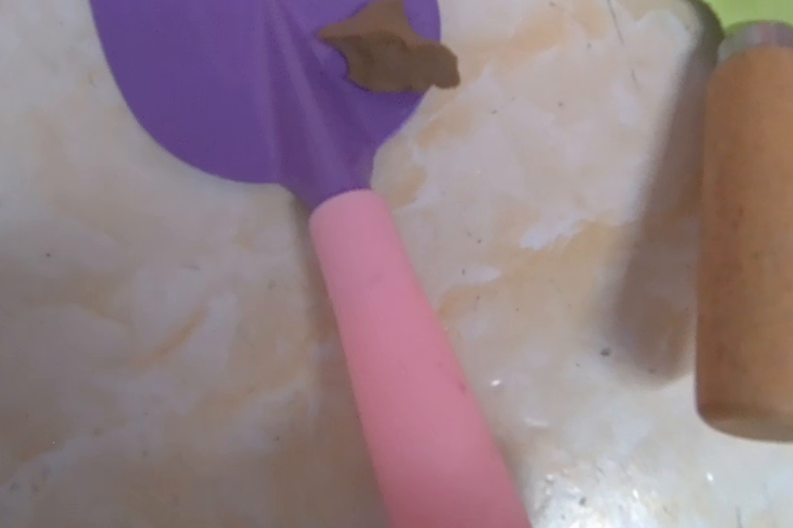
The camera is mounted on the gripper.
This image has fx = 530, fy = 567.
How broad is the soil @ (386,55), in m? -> It's about 0.018 meters across.
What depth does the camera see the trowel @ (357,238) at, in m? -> About 0.107 meters.
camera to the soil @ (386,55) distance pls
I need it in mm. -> Its depth is about 117 millimeters.
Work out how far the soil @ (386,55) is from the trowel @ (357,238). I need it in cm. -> Close to 4.0 centimeters.
